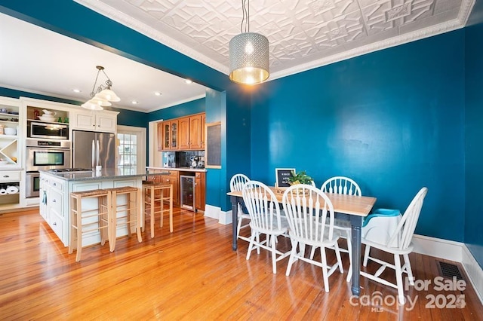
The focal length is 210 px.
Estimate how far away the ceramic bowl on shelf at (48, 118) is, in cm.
468.4
